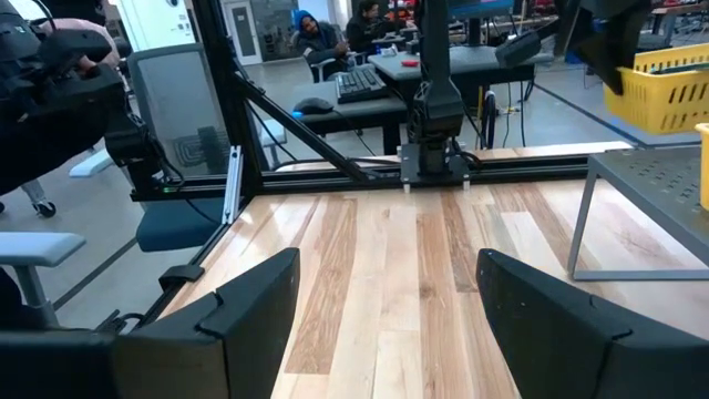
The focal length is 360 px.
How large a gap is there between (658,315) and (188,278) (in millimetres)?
553

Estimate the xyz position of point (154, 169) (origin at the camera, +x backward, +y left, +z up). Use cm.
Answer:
(-75.2, 42.3, 6.8)

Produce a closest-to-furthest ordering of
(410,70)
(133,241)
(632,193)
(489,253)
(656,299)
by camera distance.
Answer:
(489,253), (632,193), (656,299), (410,70), (133,241)

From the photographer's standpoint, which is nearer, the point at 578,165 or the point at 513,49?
the point at 513,49

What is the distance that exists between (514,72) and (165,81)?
1.460 m

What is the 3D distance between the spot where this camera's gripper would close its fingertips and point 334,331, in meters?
0.309

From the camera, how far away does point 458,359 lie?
0.340 metres

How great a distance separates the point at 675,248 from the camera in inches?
17.46

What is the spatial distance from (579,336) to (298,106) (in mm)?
1025

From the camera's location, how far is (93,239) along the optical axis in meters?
2.408

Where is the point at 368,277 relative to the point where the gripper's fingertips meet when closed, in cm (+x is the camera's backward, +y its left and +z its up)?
(-35.4, -0.6, -7.9)

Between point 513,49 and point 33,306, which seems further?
point 33,306

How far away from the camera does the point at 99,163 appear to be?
1.261m

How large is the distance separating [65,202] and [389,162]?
346.0cm

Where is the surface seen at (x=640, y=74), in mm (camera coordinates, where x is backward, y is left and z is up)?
(-314, -251, 111)

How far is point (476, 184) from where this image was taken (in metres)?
0.663

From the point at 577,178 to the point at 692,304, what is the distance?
0.310 metres

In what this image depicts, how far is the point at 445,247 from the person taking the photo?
500 millimetres

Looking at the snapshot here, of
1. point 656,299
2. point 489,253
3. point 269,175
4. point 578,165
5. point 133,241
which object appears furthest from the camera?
point 133,241

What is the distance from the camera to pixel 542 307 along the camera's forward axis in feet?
0.243

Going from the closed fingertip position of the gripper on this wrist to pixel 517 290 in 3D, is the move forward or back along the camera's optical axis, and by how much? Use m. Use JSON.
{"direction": "back", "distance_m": 0.026}

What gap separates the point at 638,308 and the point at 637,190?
164 millimetres

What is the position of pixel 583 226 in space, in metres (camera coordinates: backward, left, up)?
(-0.382, -0.243, -0.027)

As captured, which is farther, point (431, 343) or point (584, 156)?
point (584, 156)

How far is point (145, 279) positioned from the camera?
1936 mm

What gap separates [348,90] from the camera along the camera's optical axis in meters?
1.128

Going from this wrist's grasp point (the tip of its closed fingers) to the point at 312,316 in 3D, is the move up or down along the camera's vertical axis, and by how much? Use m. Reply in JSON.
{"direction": "down", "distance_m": 0.114}
